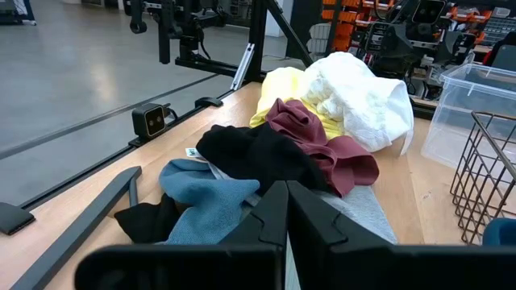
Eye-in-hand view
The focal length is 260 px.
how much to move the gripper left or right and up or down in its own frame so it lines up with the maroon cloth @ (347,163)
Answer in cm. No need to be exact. Right: 11 cm, down: 10 cm
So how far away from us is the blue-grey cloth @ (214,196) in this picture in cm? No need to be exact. 26 cm
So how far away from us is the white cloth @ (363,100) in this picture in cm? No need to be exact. 46 cm
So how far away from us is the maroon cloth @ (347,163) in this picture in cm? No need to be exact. 37 cm
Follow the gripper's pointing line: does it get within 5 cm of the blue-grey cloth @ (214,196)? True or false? False
